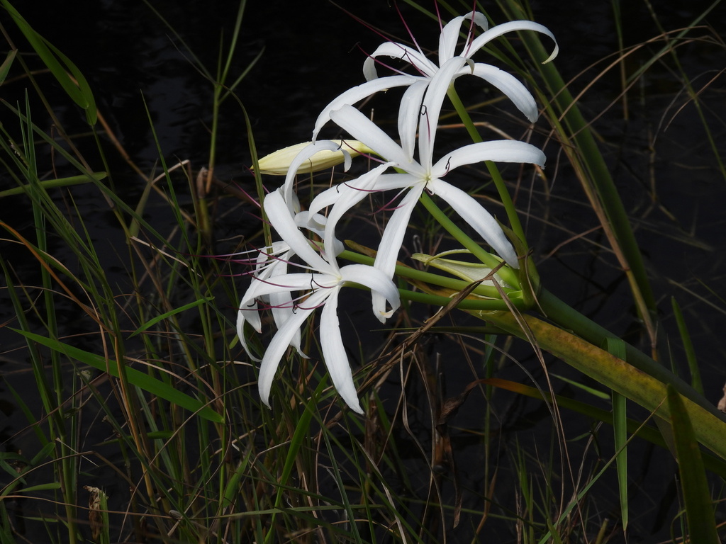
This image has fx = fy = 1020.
The distance from the camera to the narrow white petal at (393, 244) is 52.5 cm.
The camera is separated from the green stem at (432, 278) by 55.9 cm.
The grass blade at (130, 375) has a depth from the camera of 60.7 cm.
The estimated depth of the white lily flower at (432, 68) from the camera is 59.1 cm.
From the lens, the surface at (476, 457) is about 77.9 cm away.
Between the surface at (688, 446) and the surface at (278, 301), the object deeper in the scene is the surface at (278, 301).
Depth comparison of the surface at (490, 400) and the flower cluster: the farther is the surface at (490, 400).
The estimated distance from the white lily flower at (432, 68) to the grass blade at (130, 375) is 25.5 cm.
